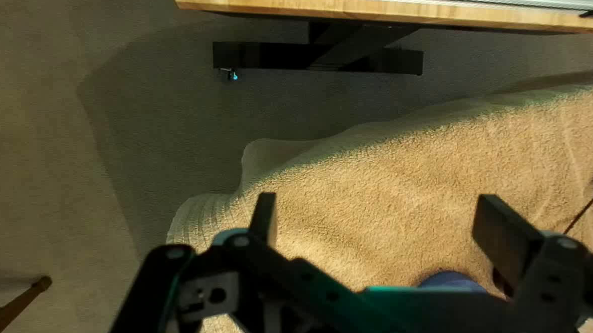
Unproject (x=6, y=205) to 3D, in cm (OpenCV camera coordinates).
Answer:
(-87.2, 11.8, 112.6)

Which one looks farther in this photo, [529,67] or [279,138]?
[529,67]

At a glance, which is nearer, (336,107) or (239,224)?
(239,224)

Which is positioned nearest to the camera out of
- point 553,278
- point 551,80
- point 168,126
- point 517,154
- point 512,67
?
point 553,278

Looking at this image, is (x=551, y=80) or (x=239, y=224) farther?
(x=551, y=80)

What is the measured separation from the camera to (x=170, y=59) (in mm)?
1120

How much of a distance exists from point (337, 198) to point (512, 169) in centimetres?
23.4

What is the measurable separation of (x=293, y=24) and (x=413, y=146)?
842 millimetres

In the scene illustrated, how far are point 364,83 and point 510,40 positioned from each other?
0.541m

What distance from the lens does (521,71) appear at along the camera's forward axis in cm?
126.5

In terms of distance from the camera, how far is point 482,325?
8.3 centimetres

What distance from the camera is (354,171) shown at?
0.432 meters

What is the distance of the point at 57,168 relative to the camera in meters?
1.125

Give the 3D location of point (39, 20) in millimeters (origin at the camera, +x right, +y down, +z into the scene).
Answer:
(-729, -414, 1060)

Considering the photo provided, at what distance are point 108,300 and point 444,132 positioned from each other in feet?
3.916

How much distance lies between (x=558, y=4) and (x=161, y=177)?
1061mm

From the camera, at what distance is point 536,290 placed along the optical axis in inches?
3.37

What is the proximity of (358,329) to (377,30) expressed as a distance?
1.932 feet

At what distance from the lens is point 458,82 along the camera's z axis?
48.67 inches

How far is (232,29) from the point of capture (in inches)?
44.59

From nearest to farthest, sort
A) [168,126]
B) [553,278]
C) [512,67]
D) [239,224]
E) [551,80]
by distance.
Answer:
[553,278] < [239,224] < [551,80] < [168,126] < [512,67]

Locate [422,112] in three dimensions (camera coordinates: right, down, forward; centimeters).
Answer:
(17.6, -7.5, 51.0)

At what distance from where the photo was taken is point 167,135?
3.772 feet
